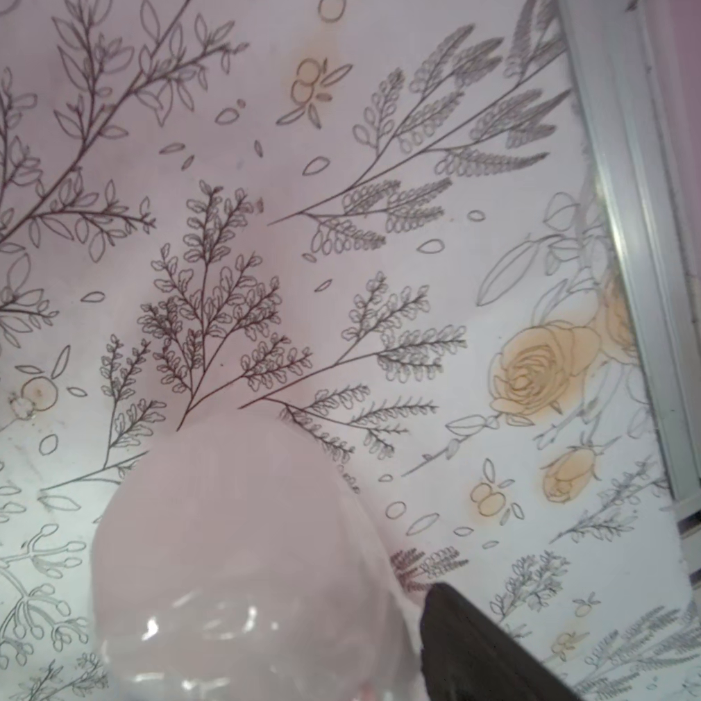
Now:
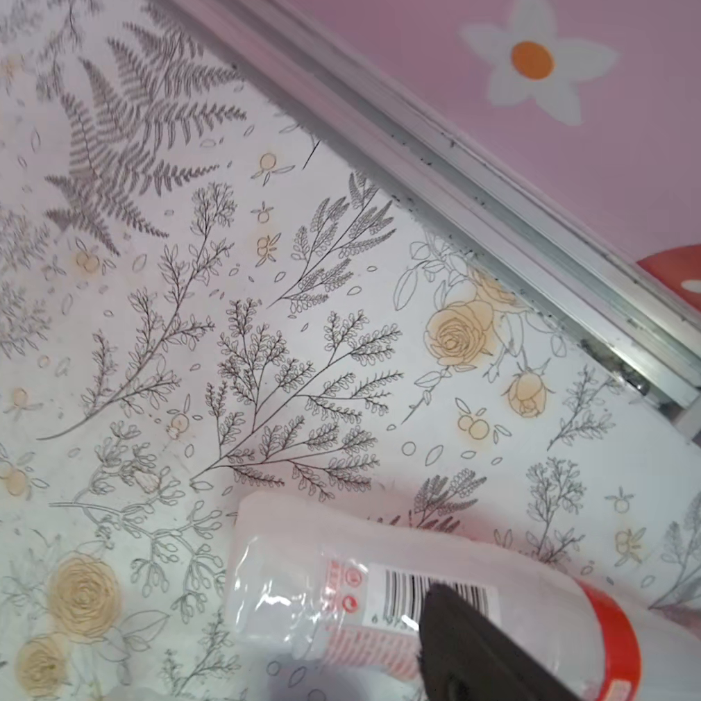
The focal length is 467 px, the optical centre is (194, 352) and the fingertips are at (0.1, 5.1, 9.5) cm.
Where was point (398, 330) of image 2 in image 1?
[463, 339]
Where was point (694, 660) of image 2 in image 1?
out of view
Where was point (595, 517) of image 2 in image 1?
[552, 617]
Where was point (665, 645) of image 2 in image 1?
out of view
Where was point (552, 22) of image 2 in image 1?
out of view
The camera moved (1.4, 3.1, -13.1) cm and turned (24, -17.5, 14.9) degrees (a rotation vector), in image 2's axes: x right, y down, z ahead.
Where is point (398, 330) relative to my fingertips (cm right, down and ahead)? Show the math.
In image 1: (463, 339)
Lens distortion: small
Corrected for the turn = (463, 339) rotated by (-24, 17.5, -14.9) degrees = (737, 449)
Shift in x = 737 - 398 = 339 px
Pixels from centre = 737 - 194 = 543 px
Depth = (focal length * move right - pixels from centre * move ahead) / shift = (467 * 1.4 - 543 * (-13.1)) / 339 = (653.8 - (-7113.3)) / 339 = 7767.1 / 339 = 22.9 cm
Right of the camera = (x - centre x) * depth / focal length = (398 - 194) * 22.9 / 467 = 10.0 cm
Down from the camera = (y - centre y) * depth / focal length = (330 - 352) * 22.9 / 467 = -1.1 cm
Offset = (right, down, depth) - fingertips = (10.0, -1.1, 22.9) - (0.1, 5.1, 9.5) = (9.9, -6.2, 13.4) cm
Is that point where the fingertips would close? no
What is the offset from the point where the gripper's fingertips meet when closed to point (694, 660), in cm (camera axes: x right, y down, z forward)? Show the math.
In image 1: out of view, so can't triangulate
Depth: about 17.2 cm
Right of the camera: about 18.4 cm
Down from the camera: about 10.6 cm
Offset = (right, down, depth) - fingertips = (18.4, 10.6, 17.2) - (0.1, 5.1, 9.5) = (18.3, 5.5, 7.7) cm
Is that point where the fingertips would close? no
